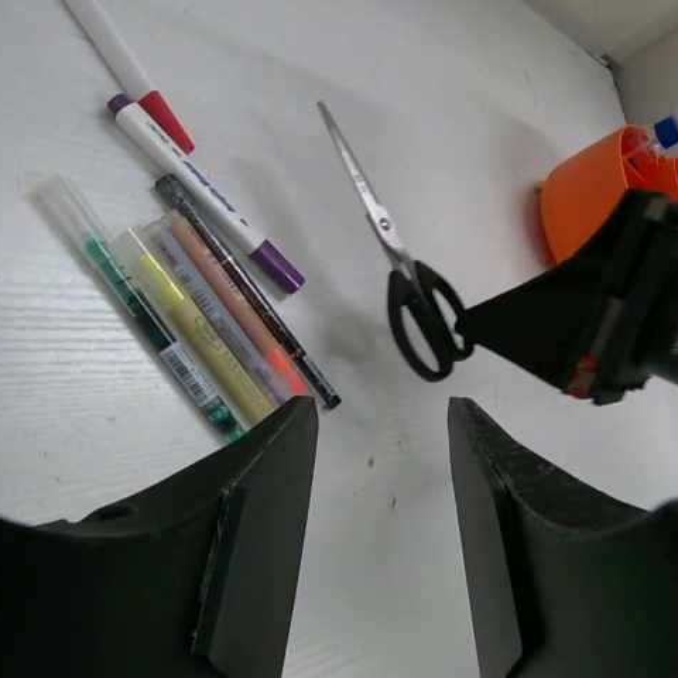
1. which way does the white pen near (146, 133) move in the image to get to the purple cap near (267, 257), up or down?
down
2. I need the purple cap near (267, 257) at the white pen near (146, 133). Do I move it left or right in the picture?
left
